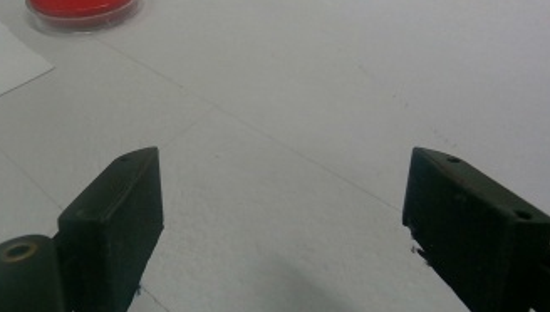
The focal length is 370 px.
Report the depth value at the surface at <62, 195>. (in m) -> 0.156 m
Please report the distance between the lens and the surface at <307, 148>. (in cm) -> 18.5 cm
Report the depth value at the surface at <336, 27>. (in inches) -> 10.5 in
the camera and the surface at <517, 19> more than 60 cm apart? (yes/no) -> No
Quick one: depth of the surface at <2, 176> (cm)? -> 16.0 cm
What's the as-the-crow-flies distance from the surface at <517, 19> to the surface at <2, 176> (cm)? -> 35.5 cm
